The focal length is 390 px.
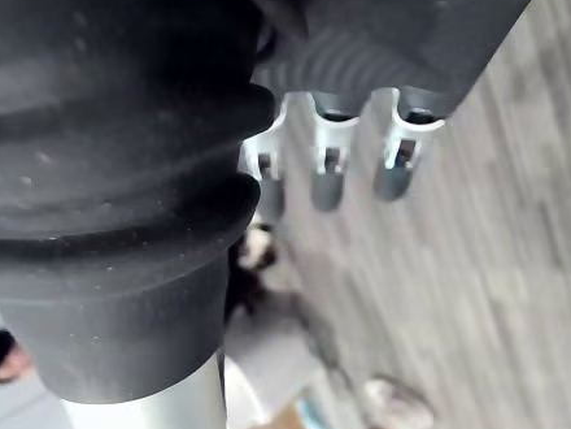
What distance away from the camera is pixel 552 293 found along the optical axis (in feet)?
2.477

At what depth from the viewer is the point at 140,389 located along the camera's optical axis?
0.064 meters

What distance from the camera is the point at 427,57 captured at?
0.254 feet

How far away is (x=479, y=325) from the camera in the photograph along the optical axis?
94.0cm

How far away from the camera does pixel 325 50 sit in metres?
0.075

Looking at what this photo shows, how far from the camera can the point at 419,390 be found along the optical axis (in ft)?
4.179

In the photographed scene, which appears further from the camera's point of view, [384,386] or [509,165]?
[384,386]

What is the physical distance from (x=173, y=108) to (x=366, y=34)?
0.143 feet

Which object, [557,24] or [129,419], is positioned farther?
[557,24]

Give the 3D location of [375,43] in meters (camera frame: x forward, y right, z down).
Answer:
(0.073, 0.016, -0.031)

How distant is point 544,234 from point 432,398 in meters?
0.754

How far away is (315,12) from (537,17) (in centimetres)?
71.5

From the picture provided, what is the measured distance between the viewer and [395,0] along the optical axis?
0.065 meters

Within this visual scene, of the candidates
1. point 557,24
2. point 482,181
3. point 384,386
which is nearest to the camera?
point 557,24

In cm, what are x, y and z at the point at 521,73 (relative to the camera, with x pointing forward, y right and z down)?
(65.8, 39.1, -23.3)

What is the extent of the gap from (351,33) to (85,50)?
48 mm

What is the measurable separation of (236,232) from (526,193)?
0.809 meters

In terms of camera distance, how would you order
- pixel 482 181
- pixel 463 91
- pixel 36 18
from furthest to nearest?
pixel 482 181 → pixel 463 91 → pixel 36 18

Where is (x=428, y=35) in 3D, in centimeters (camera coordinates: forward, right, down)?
(7.2, 2.6, -3.2)

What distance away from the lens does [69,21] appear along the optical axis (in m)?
0.036

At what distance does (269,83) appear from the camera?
8.2cm

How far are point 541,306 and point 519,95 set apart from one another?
427 mm

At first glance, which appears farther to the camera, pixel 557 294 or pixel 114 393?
pixel 557 294
